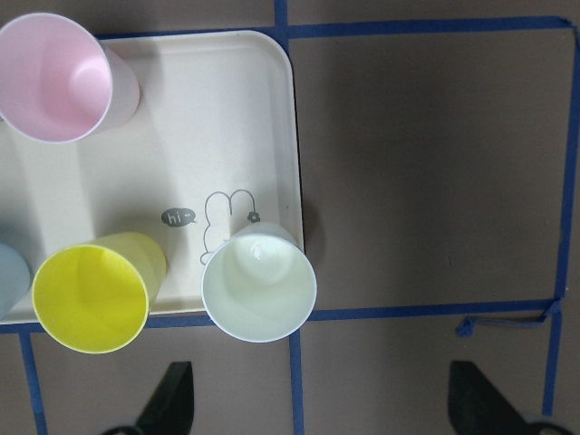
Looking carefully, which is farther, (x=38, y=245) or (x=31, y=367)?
(x=31, y=367)

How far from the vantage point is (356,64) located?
334 millimetres

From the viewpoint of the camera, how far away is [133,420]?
1.291 feet

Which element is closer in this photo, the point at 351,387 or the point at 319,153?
the point at 319,153

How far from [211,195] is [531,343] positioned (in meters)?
0.320

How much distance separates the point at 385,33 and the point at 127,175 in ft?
0.775

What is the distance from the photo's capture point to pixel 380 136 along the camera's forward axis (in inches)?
13.61

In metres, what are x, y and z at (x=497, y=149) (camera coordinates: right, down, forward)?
(0.170, -0.058, 0.350)

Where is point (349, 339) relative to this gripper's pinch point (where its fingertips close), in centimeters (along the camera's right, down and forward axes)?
(4.0, 5.2, 22.2)

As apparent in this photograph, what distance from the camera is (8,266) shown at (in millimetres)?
328

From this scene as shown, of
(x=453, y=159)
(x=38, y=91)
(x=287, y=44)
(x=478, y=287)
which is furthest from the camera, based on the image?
(x=478, y=287)

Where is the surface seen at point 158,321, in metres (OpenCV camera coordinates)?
(-0.119, 0.091, 0.375)

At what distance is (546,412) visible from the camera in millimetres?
402

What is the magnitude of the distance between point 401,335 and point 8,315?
346 millimetres

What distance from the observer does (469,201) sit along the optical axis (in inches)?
14.11

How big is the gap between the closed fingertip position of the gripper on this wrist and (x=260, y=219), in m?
0.209

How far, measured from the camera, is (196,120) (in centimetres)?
33.9

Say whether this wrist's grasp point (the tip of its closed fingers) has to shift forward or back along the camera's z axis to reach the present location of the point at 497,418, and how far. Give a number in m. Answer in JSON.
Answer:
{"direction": "back", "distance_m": 0.049}

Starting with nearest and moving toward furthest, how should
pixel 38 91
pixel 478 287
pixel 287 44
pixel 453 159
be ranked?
pixel 38 91, pixel 287 44, pixel 453 159, pixel 478 287

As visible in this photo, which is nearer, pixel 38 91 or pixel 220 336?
pixel 38 91

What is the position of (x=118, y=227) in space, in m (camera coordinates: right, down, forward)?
(-0.147, 0.007, 0.355)

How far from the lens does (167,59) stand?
0.328 metres

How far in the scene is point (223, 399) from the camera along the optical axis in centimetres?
39.1

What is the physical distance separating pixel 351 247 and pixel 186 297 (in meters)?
0.151

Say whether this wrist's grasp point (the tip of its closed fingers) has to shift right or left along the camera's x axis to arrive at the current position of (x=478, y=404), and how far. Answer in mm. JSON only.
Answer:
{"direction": "right", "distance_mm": 42}

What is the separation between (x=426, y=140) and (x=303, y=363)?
0.226 metres

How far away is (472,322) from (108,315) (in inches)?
12.19
